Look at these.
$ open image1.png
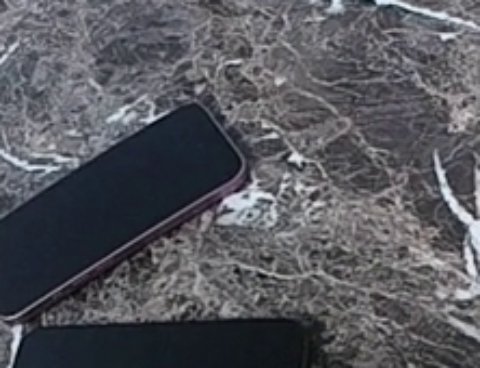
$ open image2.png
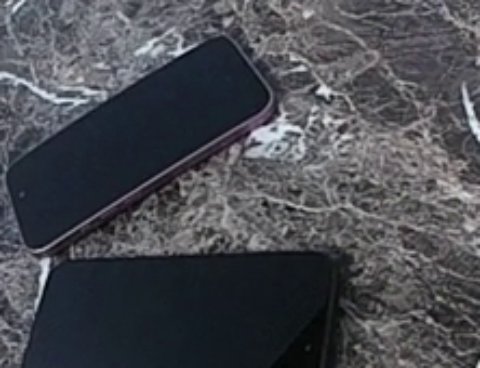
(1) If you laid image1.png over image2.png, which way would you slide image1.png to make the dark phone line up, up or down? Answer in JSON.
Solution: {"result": "up"}
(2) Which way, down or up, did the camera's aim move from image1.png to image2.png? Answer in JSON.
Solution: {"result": "down"}
